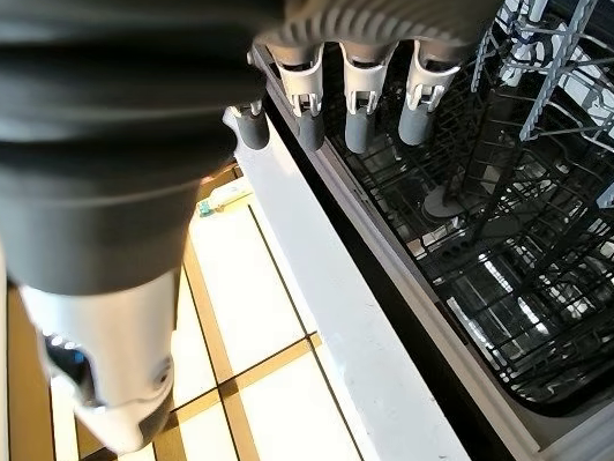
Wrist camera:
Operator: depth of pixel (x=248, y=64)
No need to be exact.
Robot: 6 cm
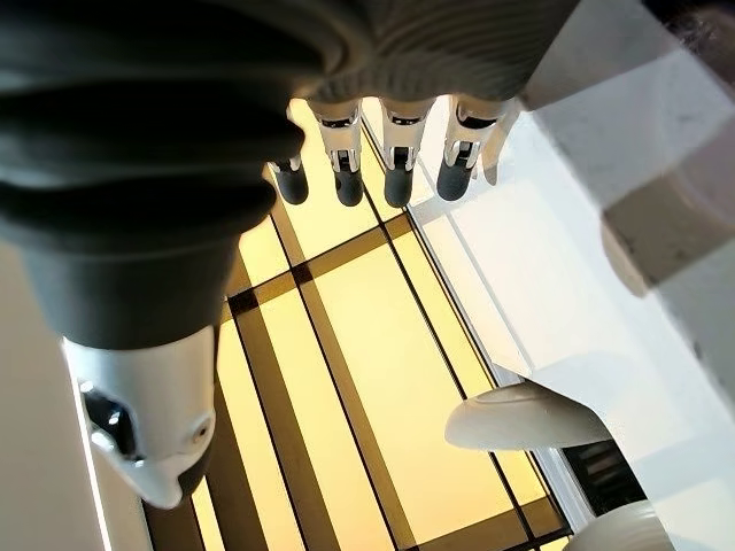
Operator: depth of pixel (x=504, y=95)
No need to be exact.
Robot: 9 cm
